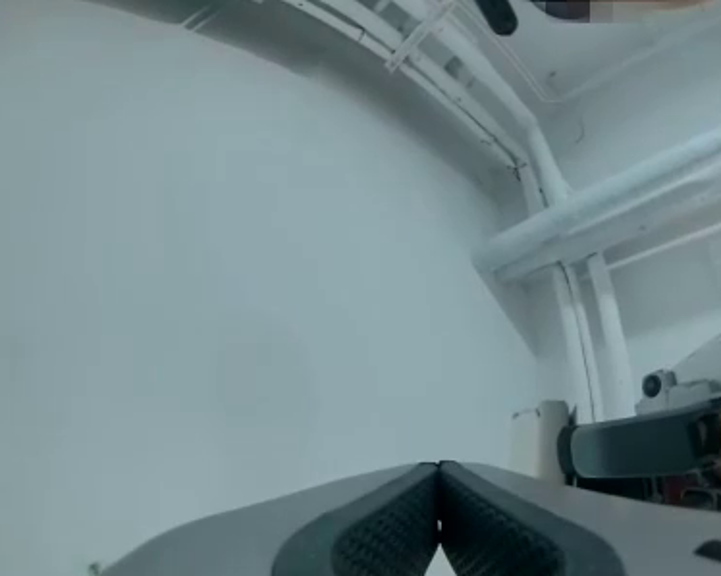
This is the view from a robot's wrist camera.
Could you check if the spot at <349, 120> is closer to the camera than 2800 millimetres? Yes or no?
Yes.
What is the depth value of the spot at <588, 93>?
Roughly 51.6 inches from the viewpoint.
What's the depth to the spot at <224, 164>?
33.5 inches, roughly.
